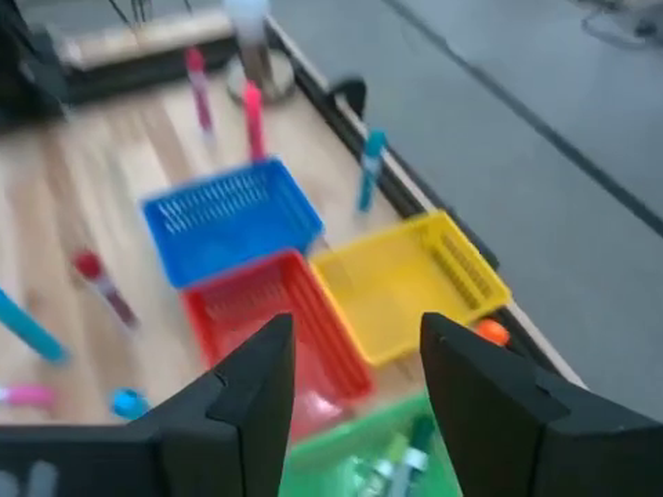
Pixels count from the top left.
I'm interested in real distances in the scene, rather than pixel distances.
Measured point to point, pixel [645, 61] and pixel [652, 113] are 18.7 inches apart.
Measured point to point, pixel [116, 366] and pixel [398, 468] are 10.3 inches apart.
Measured point to point, pixel [238, 205] and pixel [323, 28] are 86.3 inches apart.
Comparing how far pixel [323, 28] and pixel [439, 370] are from the camera, the farther is pixel [323, 28].
In the comparison between pixel [398, 468] and pixel [238, 205], the closer to the camera is pixel [398, 468].
Pixel [652, 113] appears at a camera distance of 84.2 inches.
From the look of it, pixel [645, 61] is 94.8 inches from the camera.
